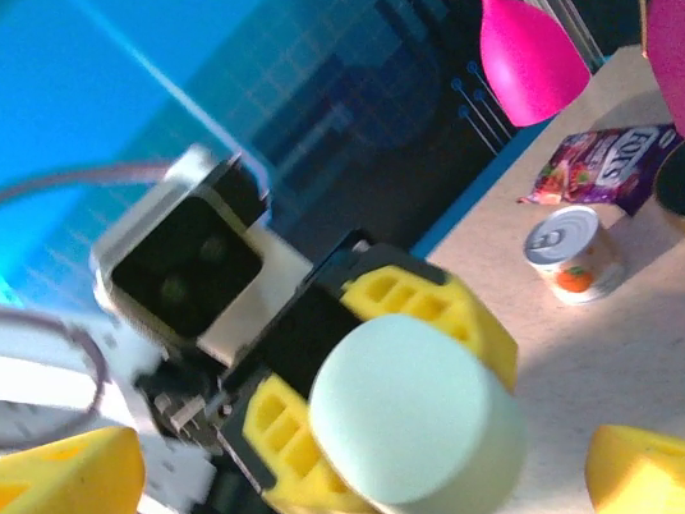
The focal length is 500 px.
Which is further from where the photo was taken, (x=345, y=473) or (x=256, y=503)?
(x=256, y=503)

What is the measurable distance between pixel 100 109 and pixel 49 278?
0.768 ft

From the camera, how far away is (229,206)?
0.17m

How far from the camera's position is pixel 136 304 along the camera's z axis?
15.3 cm

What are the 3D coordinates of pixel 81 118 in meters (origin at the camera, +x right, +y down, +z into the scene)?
(-0.332, -0.176, 0.643)

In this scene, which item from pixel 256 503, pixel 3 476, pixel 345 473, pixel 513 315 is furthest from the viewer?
pixel 513 315

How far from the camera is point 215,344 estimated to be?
0.20 metres

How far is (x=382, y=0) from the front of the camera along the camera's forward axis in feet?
2.36

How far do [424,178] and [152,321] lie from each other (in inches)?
27.08

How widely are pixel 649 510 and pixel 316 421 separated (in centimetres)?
6.9

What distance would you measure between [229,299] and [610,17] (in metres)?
0.81

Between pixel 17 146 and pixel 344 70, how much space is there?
439 mm

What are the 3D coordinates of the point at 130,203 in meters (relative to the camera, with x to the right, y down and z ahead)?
(-0.286, -0.072, 0.684)

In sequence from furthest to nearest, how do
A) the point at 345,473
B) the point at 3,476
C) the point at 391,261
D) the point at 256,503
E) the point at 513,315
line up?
the point at 513,315, the point at 256,503, the point at 391,261, the point at 345,473, the point at 3,476

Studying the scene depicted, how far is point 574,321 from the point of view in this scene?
1.543 feet

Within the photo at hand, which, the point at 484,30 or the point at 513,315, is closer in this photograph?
the point at 484,30

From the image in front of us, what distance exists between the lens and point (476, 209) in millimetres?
743

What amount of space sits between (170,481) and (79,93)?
486 millimetres

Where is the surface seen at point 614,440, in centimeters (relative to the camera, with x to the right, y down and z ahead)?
(4.6, 3.1, 8.2)

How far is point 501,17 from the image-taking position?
444 mm

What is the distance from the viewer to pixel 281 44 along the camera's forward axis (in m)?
0.69

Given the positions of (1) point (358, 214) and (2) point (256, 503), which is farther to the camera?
(1) point (358, 214)

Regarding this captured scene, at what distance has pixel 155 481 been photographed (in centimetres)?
41.4
